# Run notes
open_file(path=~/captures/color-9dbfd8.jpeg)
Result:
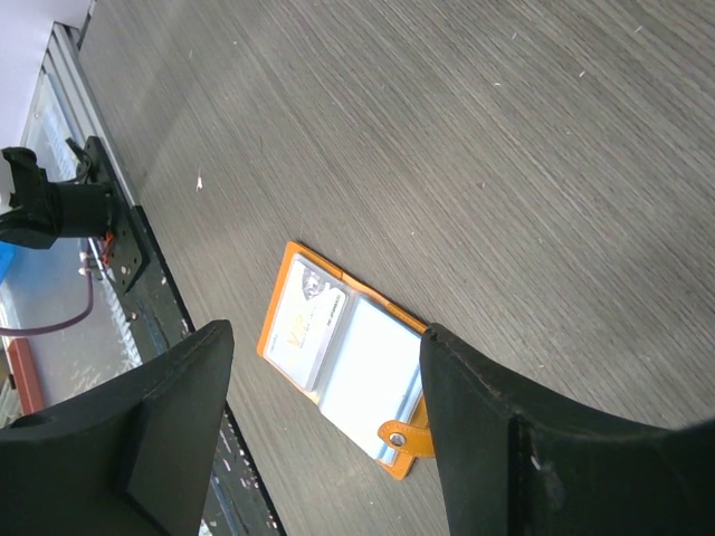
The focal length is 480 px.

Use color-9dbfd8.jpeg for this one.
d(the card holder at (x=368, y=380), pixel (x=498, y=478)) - 24.1 cm
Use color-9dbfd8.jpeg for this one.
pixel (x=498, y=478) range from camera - 8.1 cm
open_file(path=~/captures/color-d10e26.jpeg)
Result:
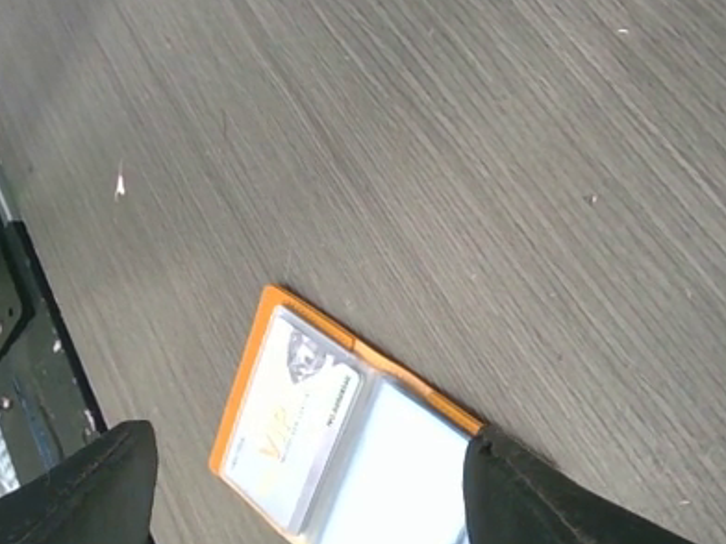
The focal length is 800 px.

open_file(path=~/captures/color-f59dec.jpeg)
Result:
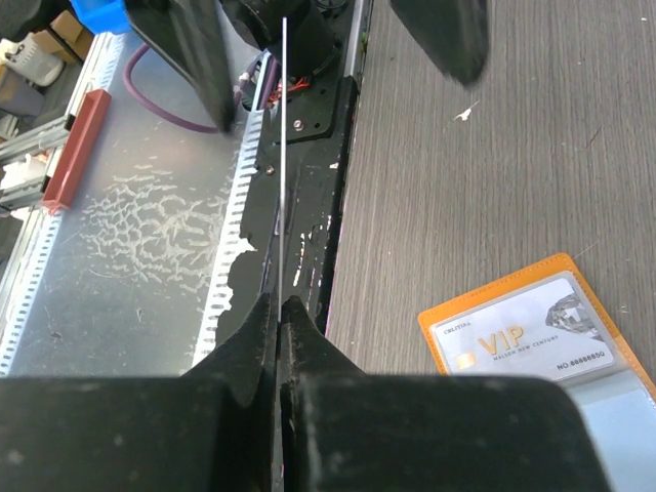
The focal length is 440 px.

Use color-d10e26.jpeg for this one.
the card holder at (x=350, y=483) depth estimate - 32.7 cm
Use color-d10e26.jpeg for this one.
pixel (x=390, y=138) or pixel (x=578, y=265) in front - pixel (x=578, y=265)
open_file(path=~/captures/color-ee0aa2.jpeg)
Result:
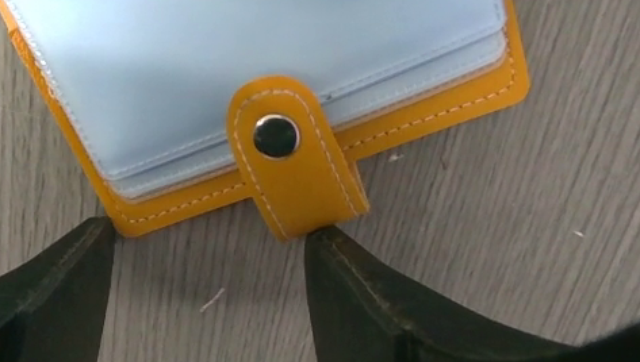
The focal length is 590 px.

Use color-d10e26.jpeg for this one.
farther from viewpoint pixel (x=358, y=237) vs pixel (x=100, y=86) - pixel (x=100, y=86)
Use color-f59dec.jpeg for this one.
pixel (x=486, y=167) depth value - 34.7 cm
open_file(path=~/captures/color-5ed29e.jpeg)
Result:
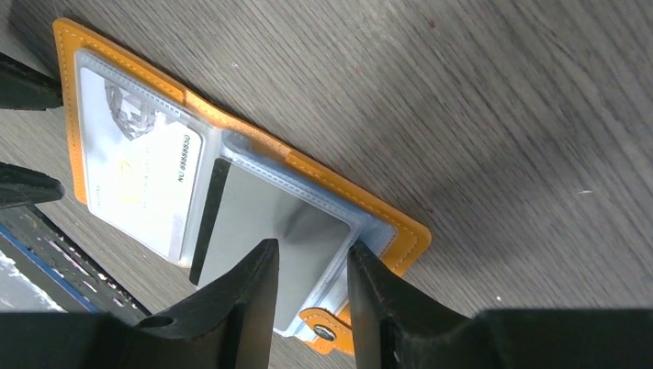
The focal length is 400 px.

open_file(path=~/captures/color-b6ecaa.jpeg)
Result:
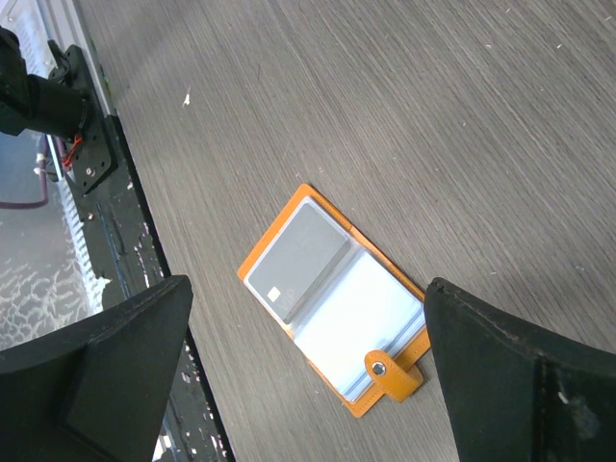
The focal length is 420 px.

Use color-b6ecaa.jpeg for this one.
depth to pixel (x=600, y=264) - 23.7 cm
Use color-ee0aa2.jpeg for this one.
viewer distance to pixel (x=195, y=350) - 16.5 cm
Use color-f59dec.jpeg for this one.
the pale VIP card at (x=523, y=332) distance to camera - 28.3 cm
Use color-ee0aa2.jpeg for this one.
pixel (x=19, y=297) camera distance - 8.5 cm
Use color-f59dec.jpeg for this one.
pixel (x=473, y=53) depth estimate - 13.4 cm
